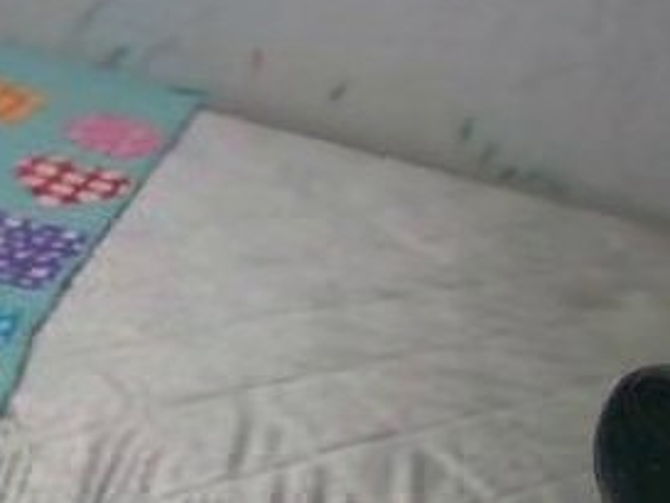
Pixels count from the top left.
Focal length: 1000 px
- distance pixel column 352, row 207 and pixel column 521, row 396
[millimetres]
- 396mm
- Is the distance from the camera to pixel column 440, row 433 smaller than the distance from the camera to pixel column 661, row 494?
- no
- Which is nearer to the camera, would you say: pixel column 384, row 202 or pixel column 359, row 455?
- pixel column 359, row 455
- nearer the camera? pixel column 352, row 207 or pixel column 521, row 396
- pixel column 521, row 396
